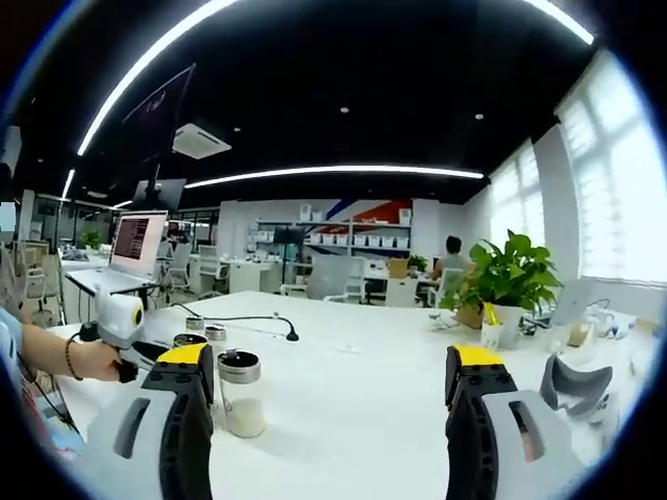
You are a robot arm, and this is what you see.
farther one between the spot at (501, 244) and the metal-lidded jar at (242, 394) = spot at (501, 244)
depth to the spot at (226, 213) (metres) = 5.18
the spot at (414, 220) ↔ the metal-lidded jar at (242, 394) distance (metres) = 5.33
nearer item, the spot at (305, 405) vs the spot at (355, 199) = spot at (305, 405)
the spot at (414, 220) depth from viewpoint (metres) = 5.03
further back: the spot at (341, 383) or the spot at (396, 268) = spot at (396, 268)
true distance the spot at (355, 199) to the spot at (226, 213) (metres) = 3.32
